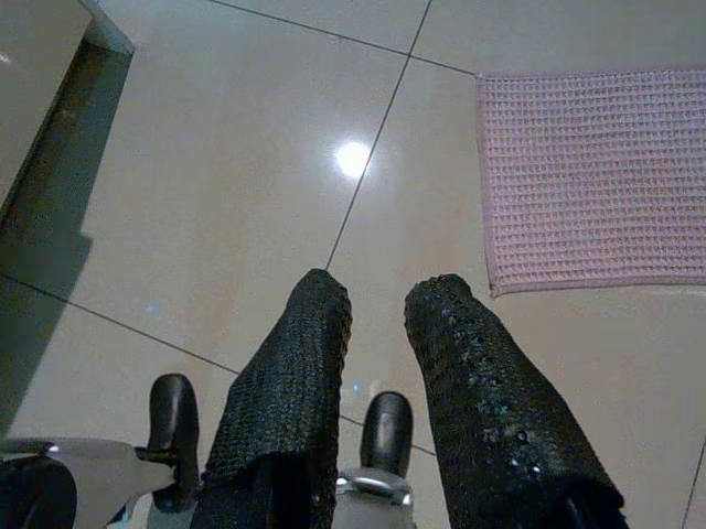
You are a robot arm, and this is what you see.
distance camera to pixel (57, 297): 740 millimeters
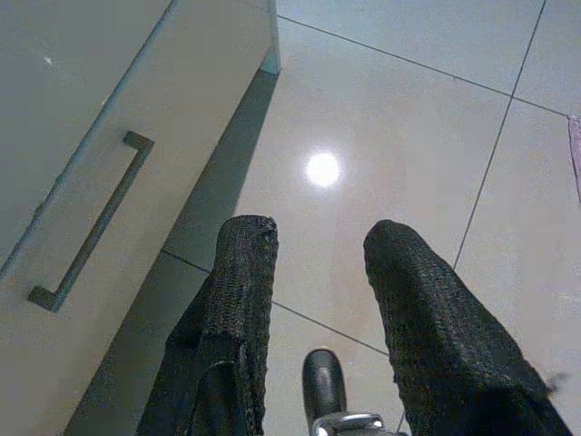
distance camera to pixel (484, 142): 768 millimeters
